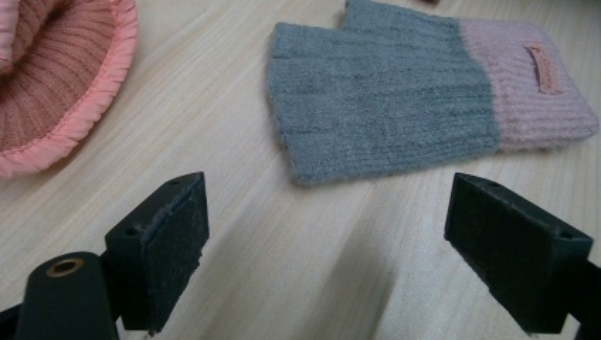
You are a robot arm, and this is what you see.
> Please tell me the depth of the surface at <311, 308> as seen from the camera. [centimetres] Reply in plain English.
Measured from the camera, the surface at <311, 308> is 11.0 centimetres away.
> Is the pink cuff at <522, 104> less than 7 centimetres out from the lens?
no
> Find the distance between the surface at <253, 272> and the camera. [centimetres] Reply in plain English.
Relative to the camera, the surface at <253, 272> sits at a depth of 11.3 centimetres.
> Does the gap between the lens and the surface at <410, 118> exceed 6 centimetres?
yes
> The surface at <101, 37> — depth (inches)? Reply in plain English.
The surface at <101, 37> is at a depth of 5.0 inches.
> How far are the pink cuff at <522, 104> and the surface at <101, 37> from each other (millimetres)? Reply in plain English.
The surface at <101, 37> lies at a distance from the pink cuff at <522, 104> of about 194 millimetres.
